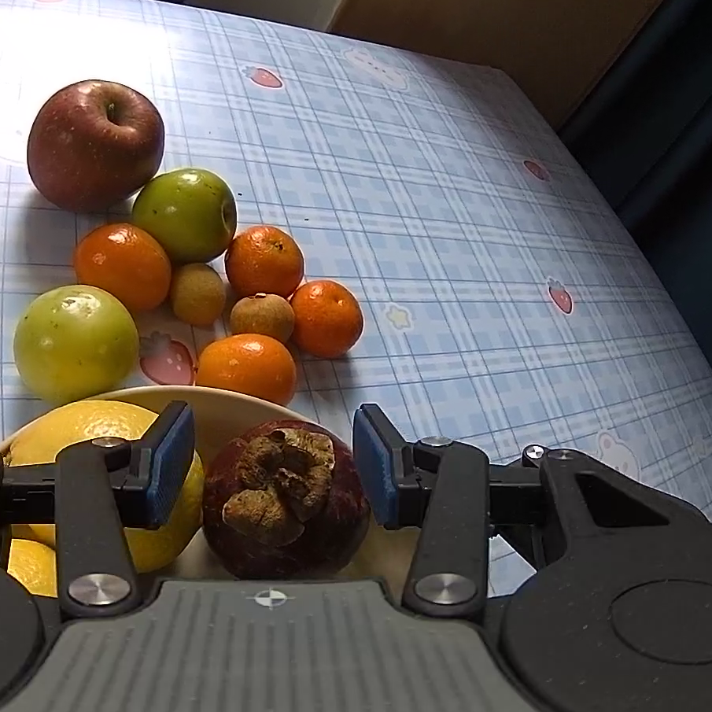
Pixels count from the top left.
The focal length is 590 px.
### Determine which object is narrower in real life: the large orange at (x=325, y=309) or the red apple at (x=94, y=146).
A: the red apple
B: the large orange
B: the large orange

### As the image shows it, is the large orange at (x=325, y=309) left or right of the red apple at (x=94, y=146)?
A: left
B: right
B: right

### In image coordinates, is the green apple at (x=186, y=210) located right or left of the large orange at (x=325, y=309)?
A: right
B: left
B: left

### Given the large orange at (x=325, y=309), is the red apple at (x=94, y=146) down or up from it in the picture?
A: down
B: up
B: up

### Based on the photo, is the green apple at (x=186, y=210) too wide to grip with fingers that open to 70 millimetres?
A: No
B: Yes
A: No

